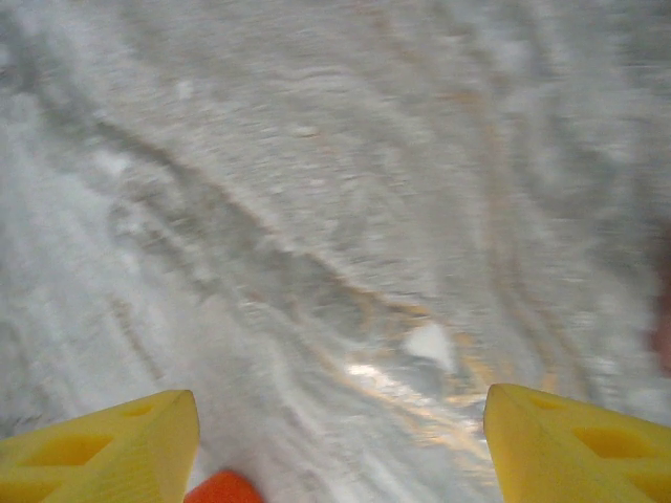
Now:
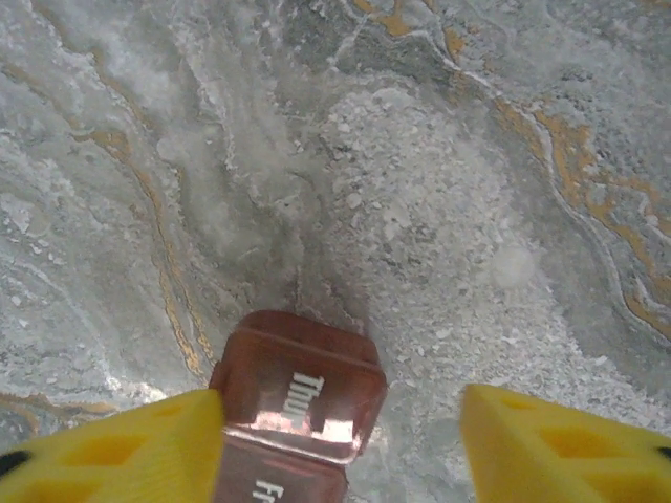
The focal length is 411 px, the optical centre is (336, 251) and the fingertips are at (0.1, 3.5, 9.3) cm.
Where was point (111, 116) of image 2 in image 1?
[470, 80]
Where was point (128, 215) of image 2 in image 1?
[470, 157]
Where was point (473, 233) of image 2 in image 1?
out of view
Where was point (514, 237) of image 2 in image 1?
out of view
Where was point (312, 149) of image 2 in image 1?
[654, 95]
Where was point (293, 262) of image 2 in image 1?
[615, 202]
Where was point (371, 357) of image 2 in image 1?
out of view
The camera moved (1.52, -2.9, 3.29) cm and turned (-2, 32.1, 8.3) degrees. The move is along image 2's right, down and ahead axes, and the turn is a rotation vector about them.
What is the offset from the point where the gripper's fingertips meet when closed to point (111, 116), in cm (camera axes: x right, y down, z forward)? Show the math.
In image 1: (470, 80)
Lens distortion: small
Without the rotation = (470, 80) rotated by (2, -32.1, -8.3) degrees = (206, 63)
Disparity in x = 206 - 111 = 95 px
Pixels from centre = 206 - 336 = -130 px
Depth = (focal length · move right - pixels from centre · move ahead) / disparity = (411 · 1.52 - (-130) · 3.29) / 95 = (624.72 - (-427.7)) / 95 = 1052.42 / 95 = 11.1 cm
Right of the camera = (x - centre x) · depth / focal length = (111 - 336) · 11.1 / 411 = -6.1 cm
Down from the camera = (y - centre y) · depth / focal length = (116 - 251) · 11.1 / 411 = -3.6 cm
Offset = (right, down, depth) - fingertips = (-6.1, -3.6, 11.1) - (0.1, 3.5, 9.3) = (-6.2, -7.1, 1.8) cm
Between the fingers? no
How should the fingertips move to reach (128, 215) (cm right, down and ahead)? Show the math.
In image 1: (470, 157)
Lens distortion: small
Without the rotation = (470, 157) rotated by (2, -32.1, -8.3) degrees = (218, 141)
Disparity in x = 218 - 128 = 90 px
Pixels from centre = 218 - 336 = -118 px
Depth = (focal length · move right - pixels from centre · move ahead) / disparity = (411 · 1.52 - (-118) · 3.29) / 90 = (624.72 - (-388.22)) / 90 = 1012.94 / 90 = 11.3 cm
Right of the camera = (x - centre x) · depth / focal length = (128 - 336) · 11.3 / 411 = -5.7 cm
Down from the camera = (y - centre y) · depth / focal length = (215 - 251) · 11.3 / 411 = -1.0 cm
Offset = (right, down, depth) - fingertips = (-5.7, -1.0, 11.3) - (0.1, 3.5, 9.3) = (-5.8, -4.5, 2.0) cm
Between the fingers? no
